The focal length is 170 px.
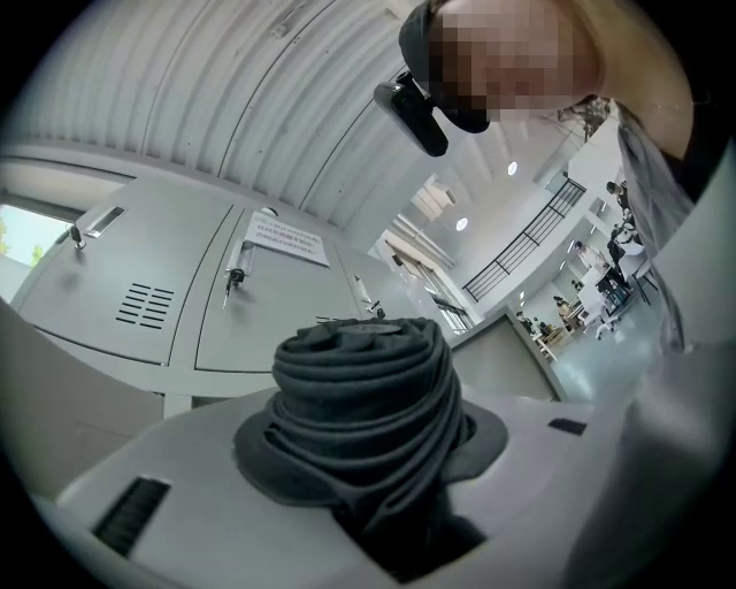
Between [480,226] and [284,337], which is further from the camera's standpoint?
[480,226]

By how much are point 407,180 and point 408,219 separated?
3538 mm

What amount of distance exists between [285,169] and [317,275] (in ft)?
4.209

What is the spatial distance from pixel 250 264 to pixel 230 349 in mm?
170

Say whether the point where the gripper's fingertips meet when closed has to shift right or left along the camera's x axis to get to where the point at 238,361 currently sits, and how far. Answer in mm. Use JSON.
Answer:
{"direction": "left", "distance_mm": 163}

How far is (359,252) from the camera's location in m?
0.643

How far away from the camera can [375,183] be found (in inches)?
56.52

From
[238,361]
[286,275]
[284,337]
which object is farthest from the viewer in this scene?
[286,275]

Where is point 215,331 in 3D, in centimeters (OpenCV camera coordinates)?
(-19.0, 4.8, 17.6)

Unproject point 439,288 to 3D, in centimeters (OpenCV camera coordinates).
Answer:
(218.0, -16.5, 497.2)

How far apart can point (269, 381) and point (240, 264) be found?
211mm

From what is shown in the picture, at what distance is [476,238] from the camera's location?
5250 millimetres

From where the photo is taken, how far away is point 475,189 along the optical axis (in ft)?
12.688

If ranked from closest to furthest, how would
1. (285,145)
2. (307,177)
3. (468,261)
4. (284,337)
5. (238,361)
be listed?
1. (238,361)
2. (284,337)
3. (285,145)
4. (307,177)
5. (468,261)

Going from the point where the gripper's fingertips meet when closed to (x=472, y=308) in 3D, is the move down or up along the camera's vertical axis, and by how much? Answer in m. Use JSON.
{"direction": "down", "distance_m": 0.405}

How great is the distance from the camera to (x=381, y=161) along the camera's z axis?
129.8 centimetres

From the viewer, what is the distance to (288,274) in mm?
331

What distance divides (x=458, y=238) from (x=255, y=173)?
625.6 cm

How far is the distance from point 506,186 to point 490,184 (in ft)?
2.359

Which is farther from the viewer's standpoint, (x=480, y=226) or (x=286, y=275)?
(x=480, y=226)

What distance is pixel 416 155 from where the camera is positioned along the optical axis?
3.672ft

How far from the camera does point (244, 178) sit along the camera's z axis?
1036mm

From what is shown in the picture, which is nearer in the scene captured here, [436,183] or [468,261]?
[436,183]

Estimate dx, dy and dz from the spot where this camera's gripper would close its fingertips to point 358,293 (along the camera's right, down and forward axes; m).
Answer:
(-0.030, -0.053, 0.333)

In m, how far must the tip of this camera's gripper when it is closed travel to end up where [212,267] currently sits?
0.298

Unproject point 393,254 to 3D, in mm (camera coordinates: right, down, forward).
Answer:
(420, -606, 2651)

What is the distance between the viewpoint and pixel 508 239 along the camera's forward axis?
14.563 ft
